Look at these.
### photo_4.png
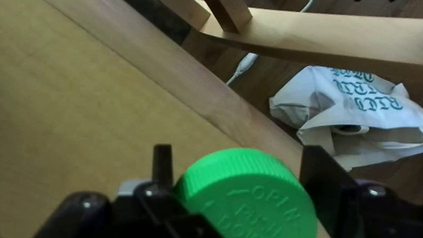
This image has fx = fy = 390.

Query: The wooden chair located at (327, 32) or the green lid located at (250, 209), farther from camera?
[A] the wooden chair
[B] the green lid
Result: A
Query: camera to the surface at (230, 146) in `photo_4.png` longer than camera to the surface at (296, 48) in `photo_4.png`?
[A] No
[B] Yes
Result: A
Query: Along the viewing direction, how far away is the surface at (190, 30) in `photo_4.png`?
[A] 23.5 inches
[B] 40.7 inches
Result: A
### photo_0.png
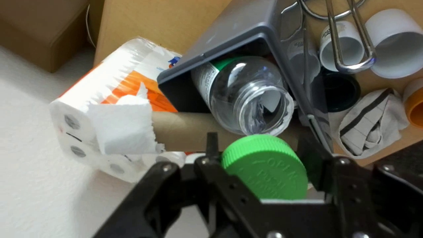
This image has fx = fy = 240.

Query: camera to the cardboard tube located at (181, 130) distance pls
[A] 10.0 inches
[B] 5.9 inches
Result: A
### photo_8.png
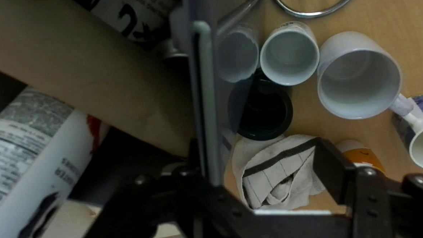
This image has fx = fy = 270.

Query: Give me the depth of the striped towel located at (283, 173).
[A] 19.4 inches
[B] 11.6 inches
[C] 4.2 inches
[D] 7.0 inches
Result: A
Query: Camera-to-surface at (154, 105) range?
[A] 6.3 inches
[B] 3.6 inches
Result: A
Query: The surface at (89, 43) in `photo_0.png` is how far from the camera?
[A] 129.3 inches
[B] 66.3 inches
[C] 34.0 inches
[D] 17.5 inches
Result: C
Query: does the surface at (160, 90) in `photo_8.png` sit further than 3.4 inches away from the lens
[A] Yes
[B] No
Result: A
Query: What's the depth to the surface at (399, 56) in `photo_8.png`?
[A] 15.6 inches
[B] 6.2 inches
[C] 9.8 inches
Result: A
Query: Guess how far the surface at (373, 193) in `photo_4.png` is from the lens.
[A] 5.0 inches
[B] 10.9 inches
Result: A
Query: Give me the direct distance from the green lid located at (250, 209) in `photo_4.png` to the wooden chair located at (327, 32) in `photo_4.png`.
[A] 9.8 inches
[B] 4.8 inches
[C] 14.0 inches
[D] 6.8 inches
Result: A
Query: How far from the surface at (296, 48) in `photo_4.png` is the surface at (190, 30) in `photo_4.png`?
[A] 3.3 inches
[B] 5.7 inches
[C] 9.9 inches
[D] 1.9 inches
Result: C
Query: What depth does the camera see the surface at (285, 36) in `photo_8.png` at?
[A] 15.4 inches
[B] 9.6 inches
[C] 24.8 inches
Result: A
